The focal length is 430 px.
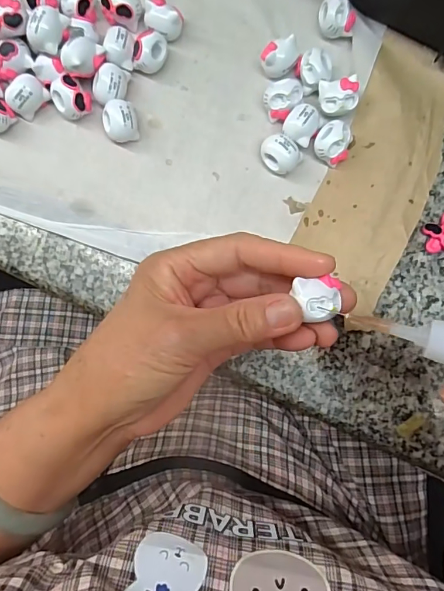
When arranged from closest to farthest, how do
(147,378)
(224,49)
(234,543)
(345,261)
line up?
(147,378), (234,543), (345,261), (224,49)

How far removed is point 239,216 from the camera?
0.934ft

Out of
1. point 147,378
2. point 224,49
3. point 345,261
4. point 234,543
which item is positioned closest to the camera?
point 147,378

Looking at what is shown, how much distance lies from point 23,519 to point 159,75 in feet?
0.92

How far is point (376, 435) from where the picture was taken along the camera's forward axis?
0.902ft

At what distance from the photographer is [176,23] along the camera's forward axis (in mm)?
289

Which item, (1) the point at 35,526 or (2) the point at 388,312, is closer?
(1) the point at 35,526

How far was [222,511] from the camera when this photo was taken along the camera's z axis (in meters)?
0.22

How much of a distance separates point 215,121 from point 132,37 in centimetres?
7.6

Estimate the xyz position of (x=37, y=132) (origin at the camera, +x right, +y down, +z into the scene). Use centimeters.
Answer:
(-12.7, -11.2, 29.7)

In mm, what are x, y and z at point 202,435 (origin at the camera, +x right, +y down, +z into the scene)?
(-17, 123, 381)

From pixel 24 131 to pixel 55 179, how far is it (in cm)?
4.2

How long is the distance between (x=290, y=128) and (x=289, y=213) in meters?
0.05

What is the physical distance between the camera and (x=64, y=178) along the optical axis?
29.1cm

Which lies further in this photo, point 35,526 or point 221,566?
point 35,526

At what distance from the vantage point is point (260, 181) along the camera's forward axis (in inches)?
11.42

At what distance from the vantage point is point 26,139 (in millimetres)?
298

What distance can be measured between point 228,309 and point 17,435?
0.377 feet

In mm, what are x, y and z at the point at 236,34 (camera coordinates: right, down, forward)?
(10, -181, 301)

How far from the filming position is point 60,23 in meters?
0.27

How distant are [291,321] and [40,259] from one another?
183 millimetres

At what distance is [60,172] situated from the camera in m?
0.29

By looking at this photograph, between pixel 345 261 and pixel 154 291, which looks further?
pixel 345 261
